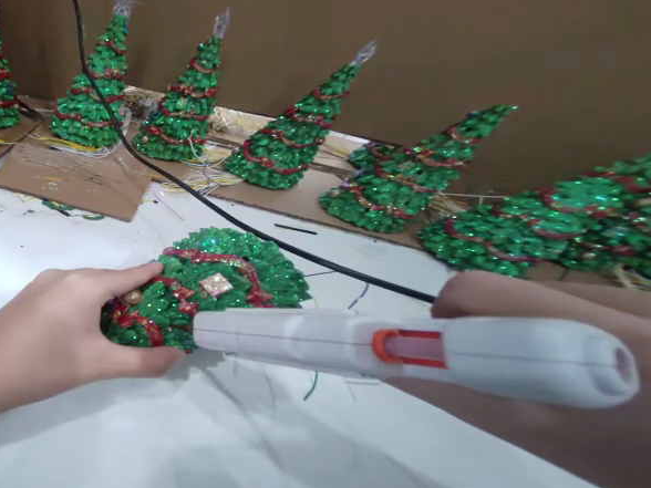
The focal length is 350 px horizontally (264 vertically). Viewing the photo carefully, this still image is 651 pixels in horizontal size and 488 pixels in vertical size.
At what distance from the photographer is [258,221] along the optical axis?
0.447 m

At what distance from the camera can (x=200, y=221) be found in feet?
1.309

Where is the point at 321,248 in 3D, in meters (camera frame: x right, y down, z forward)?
(0.001, 0.006, 0.453)

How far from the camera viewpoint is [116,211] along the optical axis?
1.079 ft

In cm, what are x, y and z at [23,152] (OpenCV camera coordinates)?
(-29.5, -15.0, 31.5)

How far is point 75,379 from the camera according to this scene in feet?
0.420

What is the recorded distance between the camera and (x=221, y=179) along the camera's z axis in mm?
473

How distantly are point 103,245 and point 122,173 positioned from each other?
14.6cm

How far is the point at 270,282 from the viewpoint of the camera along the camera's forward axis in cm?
23.5

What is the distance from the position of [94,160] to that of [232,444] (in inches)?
15.09

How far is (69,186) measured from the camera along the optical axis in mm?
316

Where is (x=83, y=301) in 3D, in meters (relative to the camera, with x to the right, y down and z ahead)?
(-0.092, 0.035, 0.138)

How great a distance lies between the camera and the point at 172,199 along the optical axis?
0.401 metres

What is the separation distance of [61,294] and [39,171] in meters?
0.280

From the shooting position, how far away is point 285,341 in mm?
133

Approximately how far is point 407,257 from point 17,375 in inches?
17.75
